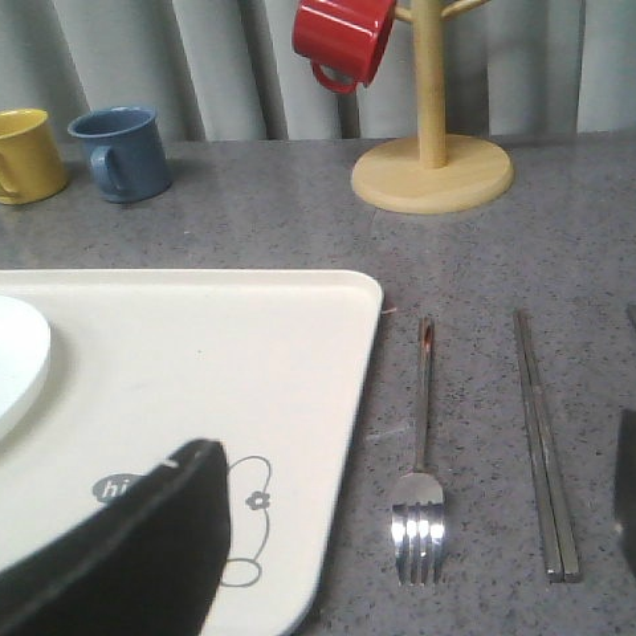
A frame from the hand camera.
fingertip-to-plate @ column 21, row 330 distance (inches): 15.5
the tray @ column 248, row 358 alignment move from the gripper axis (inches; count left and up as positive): 4.2, -4.1
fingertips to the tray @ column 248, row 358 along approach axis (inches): 10.6
